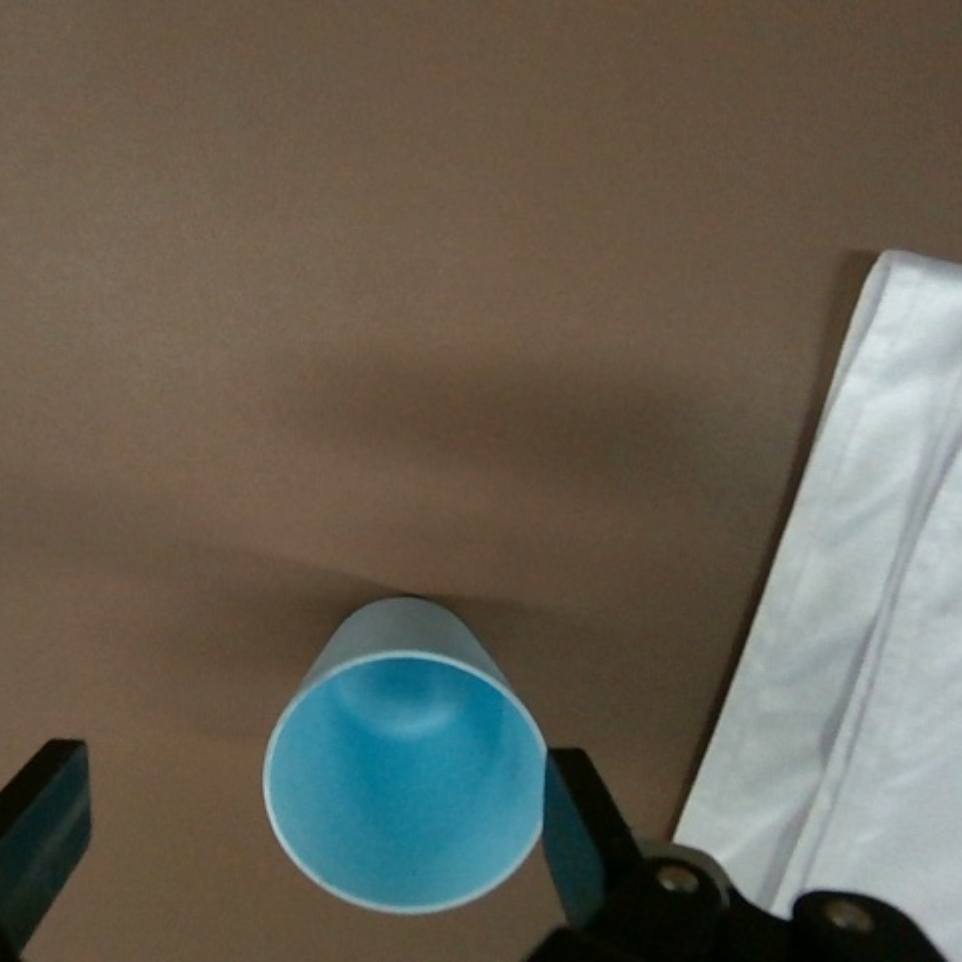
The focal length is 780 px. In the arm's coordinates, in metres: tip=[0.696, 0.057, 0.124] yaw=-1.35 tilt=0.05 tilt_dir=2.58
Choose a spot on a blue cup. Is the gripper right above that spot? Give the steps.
Blue cup: pixel (403, 766)
Where the gripper would land: (345, 643)
Error right in the picture ≈ 0.019 m
Error up in the picture ≈ -0.048 m
Picture right, in the arm's axes = (cos(yaw), sin(yaw)) = (cos(-1.35), sin(-1.35)) = (0.219, -0.976)
Picture up, in the arm's axes = (-sin(yaw), cos(yaw)) = (0.976, 0.219)
Move = error right · picture right + error up · picture up = 0.019 · (0.219, -0.976) + (-0.048) · (0.976, 0.219) = (-0.043, -0.029) m
Goal = tip + move = (0.696, 0.057) + (-0.043, -0.029) = (0.653, 0.028) m
Distance to move = √((-0.043)² + (-0.029)²) = 0.052 m
Lined up (within 0.02 m)? 0.052 ≥ 0.02, so no
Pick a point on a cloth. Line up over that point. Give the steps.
Cloth: pixel (852, 760)
Where the gripper would land: (345, 643)
Error right in the picture ≈ 0.185 m
Error up in the picture ≈ -0.056 m
Picture right, in the arm's axes = (cos(yaw), sin(yaw)) = (cos(-1.35), sin(-1.35)) = (0.219, -0.976)
Picture up, in the arm's axes = (-sin(yaw), cos(yaw)) = (0.976, 0.219)
Move = error right · picture right + error up · picture up = 0.185 · (0.219, -0.976) + (-0.056) · (0.976, 0.219) = (-0.014, -0.193) m
Goal = tip + move = (0.696, 0.057) + (-0.014, -0.193) = (0.682, -0.136) m
Distance to move = √((-0.014)² + (-0.193)²) = 0.194 m
Lined up before moving (within 0.02 m)? 0.194 ≥ 0.02, so no
